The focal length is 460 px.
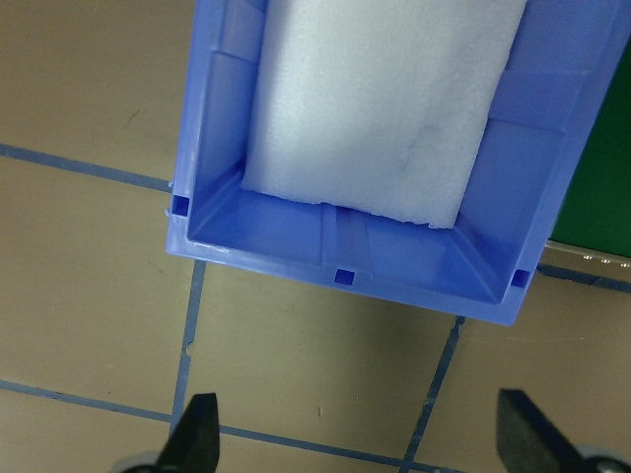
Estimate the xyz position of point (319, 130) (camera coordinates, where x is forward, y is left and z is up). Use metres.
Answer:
(0.323, -0.001, 0.076)

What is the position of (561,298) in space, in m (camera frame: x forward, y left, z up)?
(0.397, -0.211, -0.052)

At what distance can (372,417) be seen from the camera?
1.449ft

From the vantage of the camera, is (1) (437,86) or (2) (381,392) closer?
(1) (437,86)

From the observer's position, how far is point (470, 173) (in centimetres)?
33.3

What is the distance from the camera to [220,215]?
0.286 meters

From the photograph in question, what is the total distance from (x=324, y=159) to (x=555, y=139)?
15.3 centimetres

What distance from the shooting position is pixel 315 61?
0.309 meters

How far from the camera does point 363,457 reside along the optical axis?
45.7 cm

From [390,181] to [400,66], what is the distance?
0.079 m

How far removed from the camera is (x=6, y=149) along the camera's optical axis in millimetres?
364

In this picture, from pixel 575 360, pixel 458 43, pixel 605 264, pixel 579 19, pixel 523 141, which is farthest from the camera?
pixel 575 360

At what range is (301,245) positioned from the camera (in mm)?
271

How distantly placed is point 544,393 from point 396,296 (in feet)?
0.894

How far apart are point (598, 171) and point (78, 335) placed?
17.27 inches

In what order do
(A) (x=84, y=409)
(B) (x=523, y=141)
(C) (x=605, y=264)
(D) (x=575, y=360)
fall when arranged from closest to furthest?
(B) (x=523, y=141)
(C) (x=605, y=264)
(D) (x=575, y=360)
(A) (x=84, y=409)

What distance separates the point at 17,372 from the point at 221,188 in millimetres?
305

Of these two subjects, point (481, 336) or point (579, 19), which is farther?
point (481, 336)

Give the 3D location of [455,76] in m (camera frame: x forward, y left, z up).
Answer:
(0.311, -0.093, 0.110)

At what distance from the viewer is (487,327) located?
0.408 m

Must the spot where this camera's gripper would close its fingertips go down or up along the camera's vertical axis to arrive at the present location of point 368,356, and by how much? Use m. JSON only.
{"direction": "down", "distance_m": 0.051}

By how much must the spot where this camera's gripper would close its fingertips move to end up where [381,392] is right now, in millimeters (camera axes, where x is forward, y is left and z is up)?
(272, -47, -89)

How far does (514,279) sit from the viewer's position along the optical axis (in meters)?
0.247

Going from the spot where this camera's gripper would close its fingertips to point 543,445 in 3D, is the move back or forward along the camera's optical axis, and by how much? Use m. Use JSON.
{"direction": "back", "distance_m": 0.047}

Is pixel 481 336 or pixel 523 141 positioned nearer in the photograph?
pixel 523 141

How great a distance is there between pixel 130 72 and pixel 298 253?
205 millimetres

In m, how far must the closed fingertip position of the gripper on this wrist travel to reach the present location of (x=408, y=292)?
0.101
